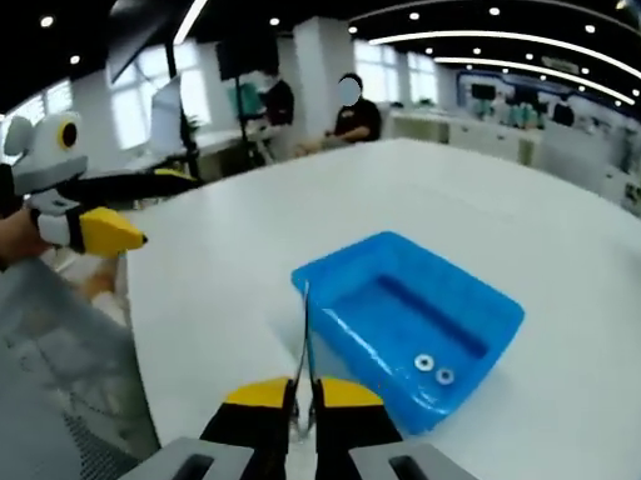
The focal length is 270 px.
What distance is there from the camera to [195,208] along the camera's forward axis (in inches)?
22.14

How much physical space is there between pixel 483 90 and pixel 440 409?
5.325 m

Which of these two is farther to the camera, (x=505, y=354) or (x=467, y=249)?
(x=467, y=249)

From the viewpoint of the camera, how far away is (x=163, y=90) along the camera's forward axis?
0.680 m

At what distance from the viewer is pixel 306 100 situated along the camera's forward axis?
141.20 inches

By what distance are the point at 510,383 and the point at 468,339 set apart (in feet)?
0.195

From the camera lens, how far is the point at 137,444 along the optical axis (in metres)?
0.131

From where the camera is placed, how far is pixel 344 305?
0.259m

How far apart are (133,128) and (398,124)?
3.542 m

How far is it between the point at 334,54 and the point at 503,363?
12.946ft

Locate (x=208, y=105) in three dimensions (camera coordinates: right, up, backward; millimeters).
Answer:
(-1583, 1975, -3242)

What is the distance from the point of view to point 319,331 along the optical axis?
22.5 cm

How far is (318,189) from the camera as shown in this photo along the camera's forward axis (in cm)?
57.8

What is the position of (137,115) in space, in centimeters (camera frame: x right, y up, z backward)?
(-246.4, 175.0, -269.5)

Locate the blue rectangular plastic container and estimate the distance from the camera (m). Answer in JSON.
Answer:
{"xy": [398, 305], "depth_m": 0.252}

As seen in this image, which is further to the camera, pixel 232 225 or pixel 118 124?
pixel 118 124

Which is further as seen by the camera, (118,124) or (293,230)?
(118,124)

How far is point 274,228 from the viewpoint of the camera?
430 millimetres

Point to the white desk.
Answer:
(547, 218)
